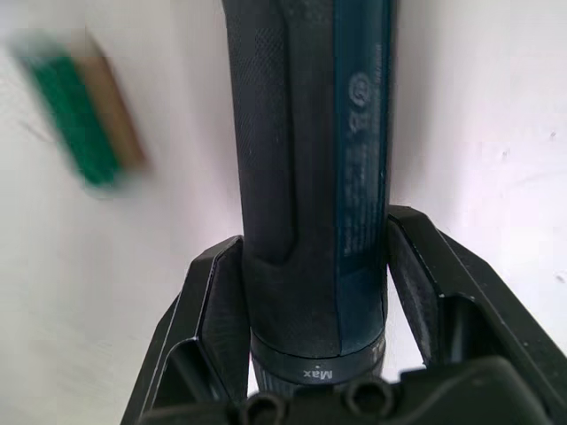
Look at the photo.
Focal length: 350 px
<question>I need to know if the thick black cylindrical electric screwdriver @ (314, 178) is closer than 13cm to the camera. Yes or no?</question>
<answer>Yes.</answer>
<question>Distance from camera: which is greater, the point at (361, 14) or the point at (107, 161)?</question>
<answer>The point at (107, 161).</answer>
<question>Which lies at a shorter distance from the camera: the point at (326, 225) or the point at (182, 83)?</question>
<answer>The point at (326, 225).</answer>
<question>Which object, the point at (209, 383) or the point at (66, 46), has more distance to the camera?</question>
<answer>The point at (66, 46).</answer>
<question>Where along the depth axis is the point at (356, 296), counting from the camera?</question>
<answer>8.0cm.</answer>
<question>Tell me how far it is between the thick black cylindrical electric screwdriver @ (314, 178) and the point at (356, 296).</question>
<answer>3.0cm.</answer>
